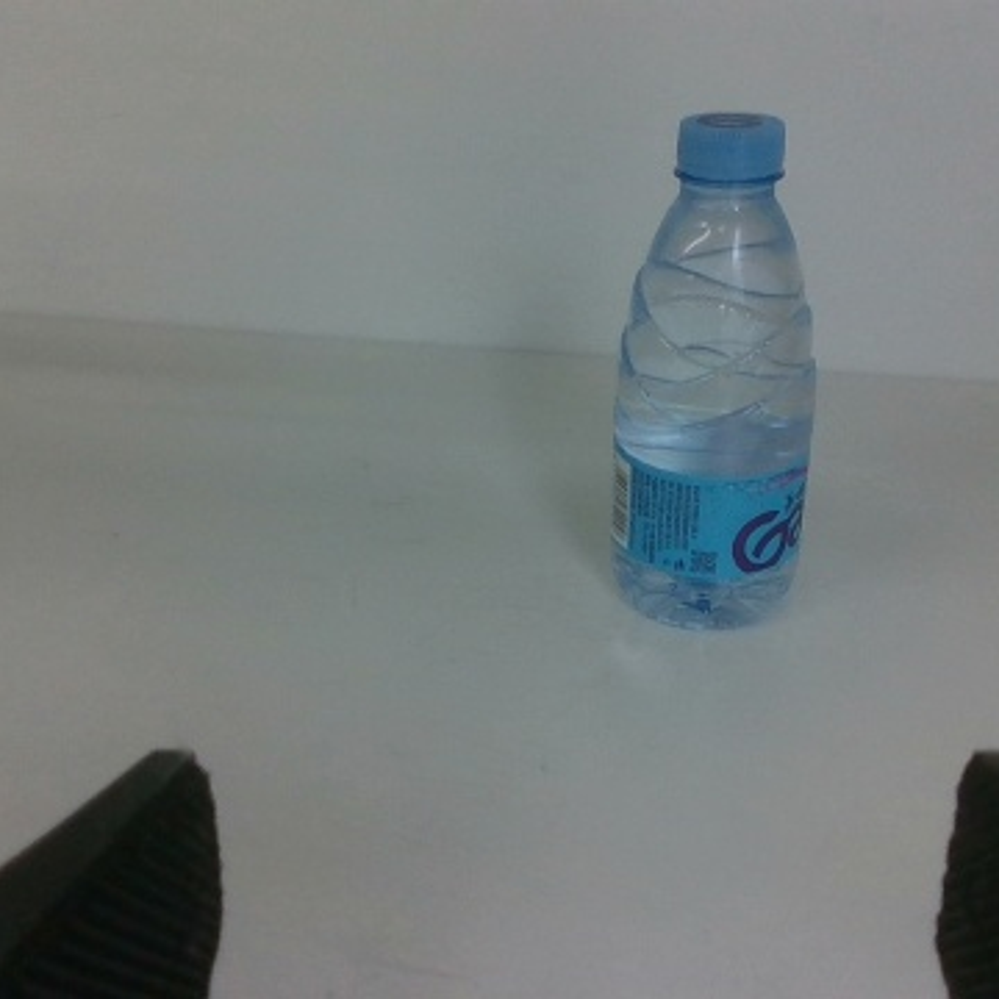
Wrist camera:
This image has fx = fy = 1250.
Can you tell how far the bottle at (717, 342) is from the camera? Reply in plain English.
I'd say 378 mm.

Lateral shift needed to align the end effector with the bottle at (717, 342)? Reply in plain English.
Probably 51 mm right.

